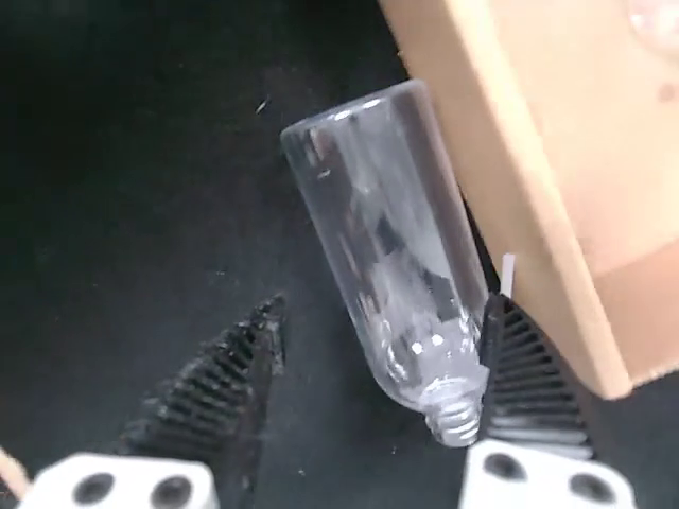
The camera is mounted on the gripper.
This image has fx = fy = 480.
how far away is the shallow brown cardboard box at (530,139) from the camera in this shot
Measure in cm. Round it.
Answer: About 11 cm
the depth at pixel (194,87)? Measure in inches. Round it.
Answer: About 6 in
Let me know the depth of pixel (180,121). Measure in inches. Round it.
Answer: About 6 in
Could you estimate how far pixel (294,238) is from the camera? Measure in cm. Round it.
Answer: About 15 cm
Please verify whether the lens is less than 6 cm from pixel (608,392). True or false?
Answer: False
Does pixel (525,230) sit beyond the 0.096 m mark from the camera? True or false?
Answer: True
